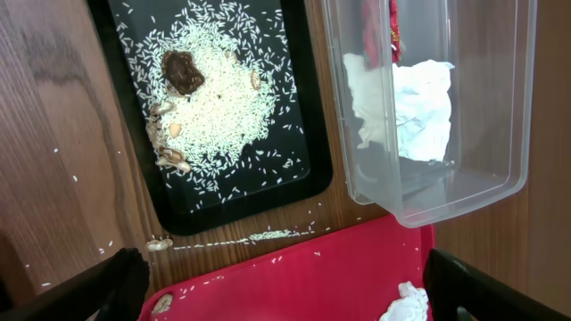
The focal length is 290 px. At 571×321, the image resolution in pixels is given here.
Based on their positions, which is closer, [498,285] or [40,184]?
[498,285]

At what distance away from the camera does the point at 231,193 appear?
0.331m

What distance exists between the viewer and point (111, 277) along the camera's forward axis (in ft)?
0.254

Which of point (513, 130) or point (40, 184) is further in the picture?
point (513, 130)

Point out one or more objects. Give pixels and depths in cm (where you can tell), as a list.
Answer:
- napkin (410, 106): 37.2 cm
- red tray (267, 276): 36.3 cm
- clear tub (500, 134)
- black tray (303, 169): 35.5 cm
- brown scrap (181, 72): 29.2 cm

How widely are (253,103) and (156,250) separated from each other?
0.193m

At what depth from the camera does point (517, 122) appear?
1.103ft

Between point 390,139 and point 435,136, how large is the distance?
0.516ft

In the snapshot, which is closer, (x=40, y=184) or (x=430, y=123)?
(x=40, y=184)

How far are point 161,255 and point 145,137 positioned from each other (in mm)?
132

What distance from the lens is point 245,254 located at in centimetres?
35.2

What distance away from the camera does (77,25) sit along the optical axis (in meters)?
0.263

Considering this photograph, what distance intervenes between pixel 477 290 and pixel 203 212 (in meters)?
0.291

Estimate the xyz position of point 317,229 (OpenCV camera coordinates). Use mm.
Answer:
(40, 90, 379)

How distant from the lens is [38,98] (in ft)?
0.861

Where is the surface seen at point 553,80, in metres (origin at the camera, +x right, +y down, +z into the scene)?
(0.441, -0.133, 0.474)

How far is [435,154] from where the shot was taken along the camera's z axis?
404 mm

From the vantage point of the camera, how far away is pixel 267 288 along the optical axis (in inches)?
14.40
